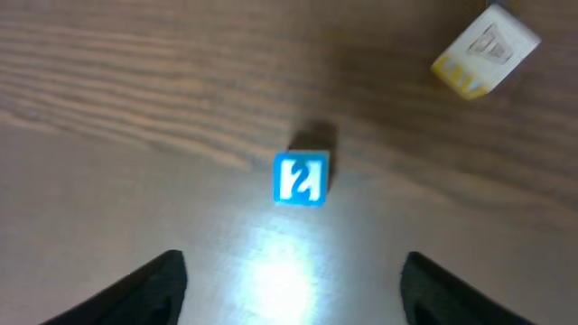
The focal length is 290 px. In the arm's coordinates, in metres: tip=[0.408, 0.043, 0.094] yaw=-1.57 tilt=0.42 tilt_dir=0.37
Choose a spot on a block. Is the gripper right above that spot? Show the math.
Block: pixel (300, 166)
Spot straight below the gripper: (314, 204)
Error right in the image ≈ -0.006 m
Error up in the image ≈ 0.028 m
Image right, in the arm's axes = (cos(yaw), sin(yaw)) = (cos(-1.57), sin(-1.57)) = (0.001, -1.000)
Image up, in the arm's axes = (-sin(yaw), cos(yaw)) = (1.000, 0.001)
Move = error right · image right + error up · image up = -0.006 · (0.001, -1.000) + 0.028 · (1.000, 0.001) = (0.028, 0.006) m
Target = tip + move = (0.408, 0.043) + (0.028, 0.006) = (0.436, 0.049) m
Distance to move = √(0.028² + 0.006²) = 0.029 m
Lined up (within 0.02 m)? 0.029 ≥ 0.02, so no
